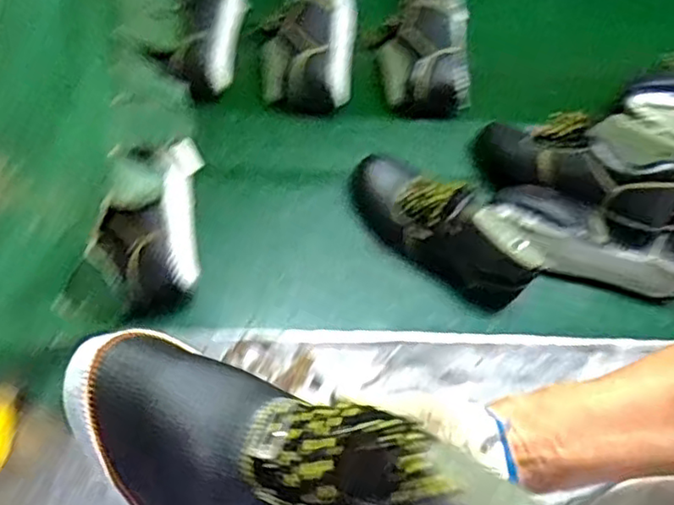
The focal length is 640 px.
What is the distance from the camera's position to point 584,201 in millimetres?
845

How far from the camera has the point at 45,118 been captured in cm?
69.0

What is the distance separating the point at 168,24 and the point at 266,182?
10.42 inches

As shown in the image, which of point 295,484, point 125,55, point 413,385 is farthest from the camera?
point 125,55

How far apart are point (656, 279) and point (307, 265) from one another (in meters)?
0.466

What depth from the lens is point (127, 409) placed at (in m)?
0.374

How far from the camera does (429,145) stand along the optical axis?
95.2cm

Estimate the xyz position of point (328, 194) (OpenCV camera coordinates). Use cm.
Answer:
(-1.2, -8.3, 91.9)

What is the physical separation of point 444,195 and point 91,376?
0.558 m

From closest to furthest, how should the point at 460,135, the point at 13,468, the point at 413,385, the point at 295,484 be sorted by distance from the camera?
1. the point at 295,484
2. the point at 13,468
3. the point at 413,385
4. the point at 460,135

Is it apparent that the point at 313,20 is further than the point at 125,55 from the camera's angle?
Yes

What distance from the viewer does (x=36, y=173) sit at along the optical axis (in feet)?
2.197

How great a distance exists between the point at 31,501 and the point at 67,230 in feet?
0.979

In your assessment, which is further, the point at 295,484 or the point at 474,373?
the point at 474,373

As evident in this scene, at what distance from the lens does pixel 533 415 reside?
45.3cm

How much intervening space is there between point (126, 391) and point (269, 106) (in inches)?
26.05

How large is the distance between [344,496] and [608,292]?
68.8cm

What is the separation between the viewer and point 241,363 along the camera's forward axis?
2.494ft

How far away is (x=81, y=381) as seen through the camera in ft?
1.228

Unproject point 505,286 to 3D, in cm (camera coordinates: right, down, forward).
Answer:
(21.7, 4.4, 83.9)

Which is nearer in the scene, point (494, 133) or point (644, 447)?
point (644, 447)

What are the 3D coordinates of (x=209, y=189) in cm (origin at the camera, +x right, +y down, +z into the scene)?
(-18.1, -9.0, 90.2)

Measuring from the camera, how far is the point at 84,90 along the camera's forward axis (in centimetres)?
76.7
